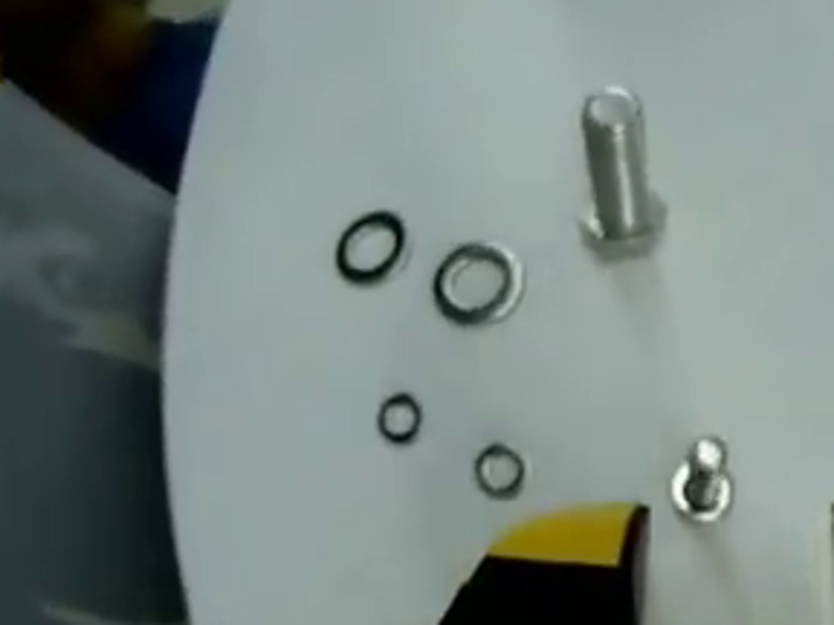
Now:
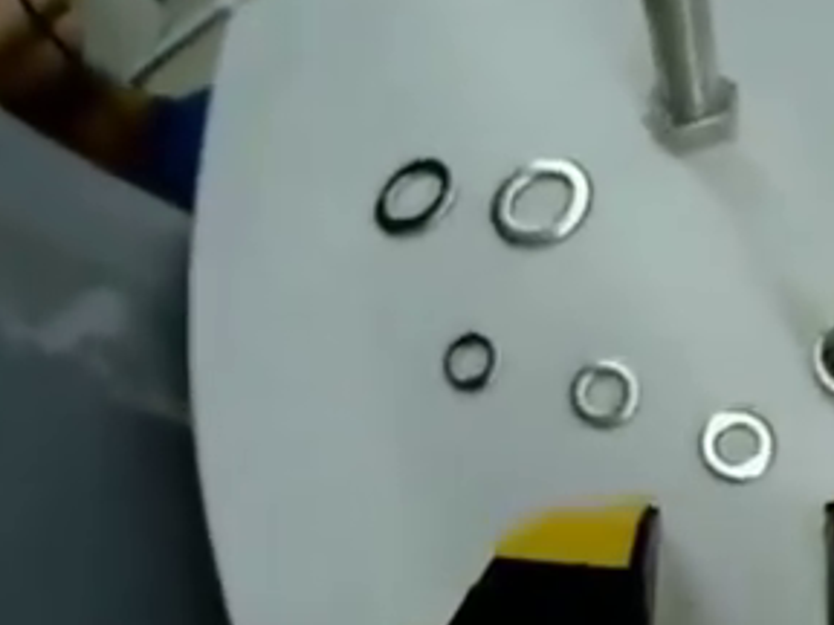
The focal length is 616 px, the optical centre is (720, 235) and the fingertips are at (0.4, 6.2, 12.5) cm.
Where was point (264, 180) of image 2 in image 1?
[243, 189]
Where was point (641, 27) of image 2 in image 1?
[581, 150]
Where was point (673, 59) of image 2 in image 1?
[605, 187]
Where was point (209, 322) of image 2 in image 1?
[183, 323]
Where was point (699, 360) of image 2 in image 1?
[584, 459]
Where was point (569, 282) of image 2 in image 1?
[491, 363]
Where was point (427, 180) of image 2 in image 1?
[383, 234]
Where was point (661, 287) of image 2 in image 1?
[565, 388]
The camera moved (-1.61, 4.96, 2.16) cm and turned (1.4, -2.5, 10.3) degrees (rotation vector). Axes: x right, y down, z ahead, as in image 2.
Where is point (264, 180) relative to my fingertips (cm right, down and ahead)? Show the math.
Match in image 1: (243, 189)
Lens distortion: too large to triangulate
Estimated depth ≈ 22.9 cm
Right of the camera ≈ -21.3 cm
Down from the camera ≈ -2.6 cm
From the fingertips = (right, down, depth) - fingertips = (-21.3, -2.6, 22.9) - (0.4, 6.2, 12.5) = (-21.7, -8.8, 10.4) cm
Would closing now pinch that exact spot? no
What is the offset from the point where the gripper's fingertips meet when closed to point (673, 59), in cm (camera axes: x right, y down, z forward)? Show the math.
Match in image 1: (605, 187)
Lens distortion: small
With the camera's turn undone = (605, 187) rotated by (-1.4, 2.5, -10.3) degrees = (627, 221)
Parallax in y = 221 - 59 = 162 px
Pixels from centre = 221 - 235 = -14 px
Depth = (focal length * move down - pixels from centre * move ahead) / parallax = (616 * 4.96 - (-14) * 2.16) / 162 = (3055.36 - (-30.24)) / 162 = 3085.6 / 162 = 19.0 cm
Right of the camera ≈ -1.5 cm
Down from the camera ≈ -5.7 cm
From the fingertips = (right, down, depth) - fingertips = (-1.5, -5.7, 19.0) - (0.4, 6.2, 12.5) = (-1.9, -11.9, 6.5) cm
Would closing now pinch that exact spot? no
